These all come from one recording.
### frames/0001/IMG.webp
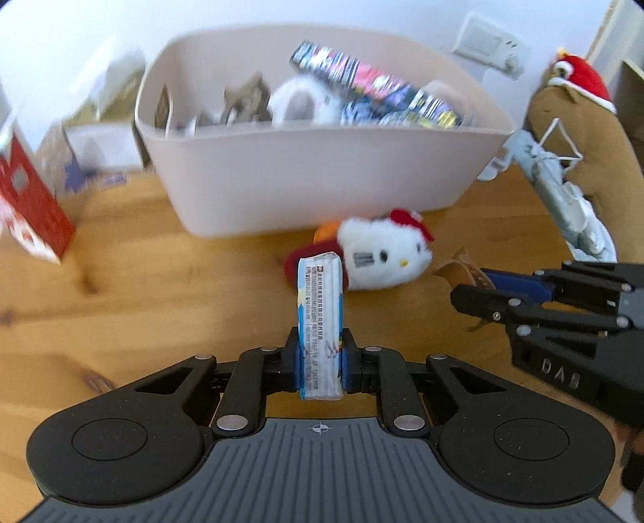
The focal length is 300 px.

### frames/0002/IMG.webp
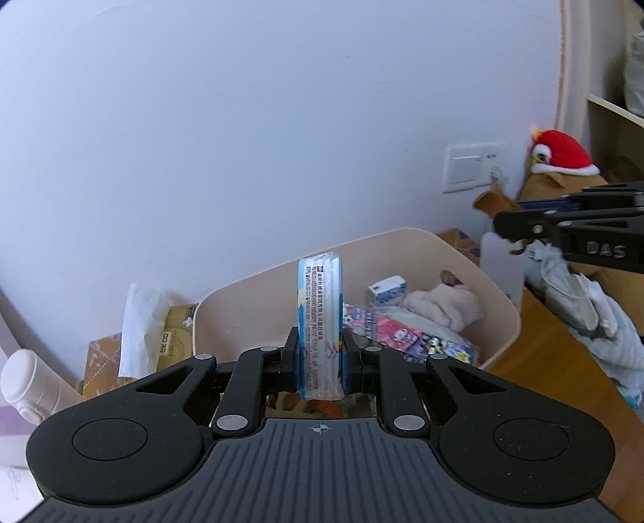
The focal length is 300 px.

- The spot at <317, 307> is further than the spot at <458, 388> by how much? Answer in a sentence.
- The difference in camera distance, the spot at <317, 307> minus the spot at <458, 388>, is 52 mm.
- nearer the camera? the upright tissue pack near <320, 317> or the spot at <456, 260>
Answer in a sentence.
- Of the upright tissue pack near <320, 317> and the spot at <456, 260>, the shallower in depth is the upright tissue pack near <320, 317>.
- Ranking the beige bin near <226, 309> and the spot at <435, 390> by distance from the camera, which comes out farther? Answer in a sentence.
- Comparing the beige bin near <226, 309> with the spot at <435, 390>, the object at greater depth is the beige bin near <226, 309>.
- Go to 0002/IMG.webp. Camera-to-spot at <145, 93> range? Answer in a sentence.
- Judging by eye, the spot at <145, 93> is 231 mm from the camera.
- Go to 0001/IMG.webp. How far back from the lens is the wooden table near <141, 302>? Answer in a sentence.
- The wooden table near <141, 302> lies at roughly 184 mm from the camera.
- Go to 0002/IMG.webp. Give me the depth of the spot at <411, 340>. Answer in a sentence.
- The distance between the lens and the spot at <411, 340> is 225 mm.
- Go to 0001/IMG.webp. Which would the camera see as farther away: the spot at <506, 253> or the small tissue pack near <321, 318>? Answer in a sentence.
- Of the spot at <506, 253> and the small tissue pack near <321, 318>, the camera is farther from the spot at <506, 253>.
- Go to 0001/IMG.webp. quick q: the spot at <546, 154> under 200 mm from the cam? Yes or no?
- No.
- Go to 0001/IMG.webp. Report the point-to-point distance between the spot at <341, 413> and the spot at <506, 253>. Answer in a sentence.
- The Euclidean distance from the spot at <341, 413> to the spot at <506, 253> measures 218 mm.
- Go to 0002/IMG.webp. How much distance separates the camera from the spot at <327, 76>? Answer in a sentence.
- In camera coordinates, the spot at <327, 76> has a depth of 281 mm.
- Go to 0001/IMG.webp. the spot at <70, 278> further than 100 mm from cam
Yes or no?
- Yes.
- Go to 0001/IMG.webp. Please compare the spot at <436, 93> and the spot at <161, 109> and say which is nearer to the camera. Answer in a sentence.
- In the comparison between the spot at <436, 93> and the spot at <161, 109>, the closer to the camera is the spot at <161, 109>.
